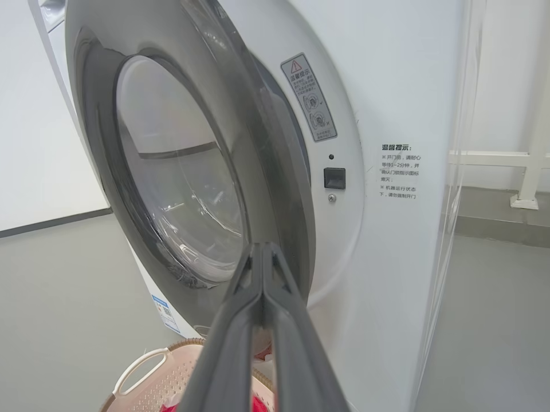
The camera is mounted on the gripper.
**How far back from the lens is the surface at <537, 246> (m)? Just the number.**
0.916

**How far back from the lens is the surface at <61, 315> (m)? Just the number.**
0.892

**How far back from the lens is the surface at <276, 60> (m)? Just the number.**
0.288

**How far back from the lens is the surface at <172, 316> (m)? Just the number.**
0.682

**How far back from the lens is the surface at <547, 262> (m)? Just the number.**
0.854

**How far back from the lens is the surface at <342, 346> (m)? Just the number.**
0.370

